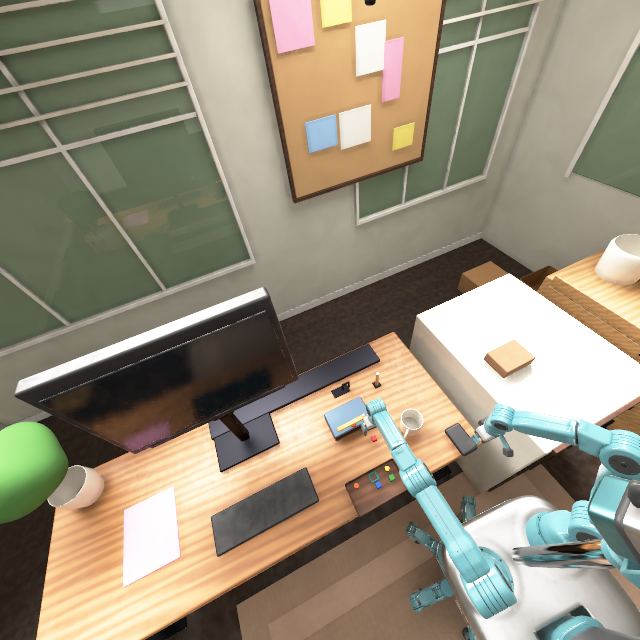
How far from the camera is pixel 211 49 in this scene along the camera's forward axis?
1.494 m

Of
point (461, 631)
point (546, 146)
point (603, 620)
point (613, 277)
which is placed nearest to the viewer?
point (603, 620)

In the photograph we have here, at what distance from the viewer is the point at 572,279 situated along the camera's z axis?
1.908m

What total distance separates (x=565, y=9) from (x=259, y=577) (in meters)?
4.365

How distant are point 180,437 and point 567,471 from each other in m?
2.457

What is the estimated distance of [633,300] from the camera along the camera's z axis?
1.748 meters

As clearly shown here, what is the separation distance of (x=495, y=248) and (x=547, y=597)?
10.843 feet

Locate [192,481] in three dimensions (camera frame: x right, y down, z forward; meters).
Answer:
(-0.634, 0.803, 1.439)

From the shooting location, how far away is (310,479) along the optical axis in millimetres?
1368

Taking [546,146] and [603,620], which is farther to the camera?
[546,146]

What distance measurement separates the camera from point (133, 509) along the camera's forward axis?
4.534ft

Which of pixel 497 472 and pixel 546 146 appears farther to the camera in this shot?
pixel 546 146

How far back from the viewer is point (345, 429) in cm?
144.8

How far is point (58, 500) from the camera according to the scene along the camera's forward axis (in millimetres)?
1375

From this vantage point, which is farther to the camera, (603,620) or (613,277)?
(613,277)

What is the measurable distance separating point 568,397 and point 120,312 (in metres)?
2.852

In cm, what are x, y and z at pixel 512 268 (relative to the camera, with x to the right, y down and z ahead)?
(210.6, -56.3, 316.8)

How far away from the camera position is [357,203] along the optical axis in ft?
8.035

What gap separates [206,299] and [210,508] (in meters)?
1.643

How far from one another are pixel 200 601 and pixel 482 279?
304.7 centimetres

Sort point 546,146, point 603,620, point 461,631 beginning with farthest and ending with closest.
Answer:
point 546,146
point 461,631
point 603,620

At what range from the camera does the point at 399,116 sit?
2.059 m

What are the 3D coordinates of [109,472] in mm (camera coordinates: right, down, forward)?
(-1101, 798, 1514)
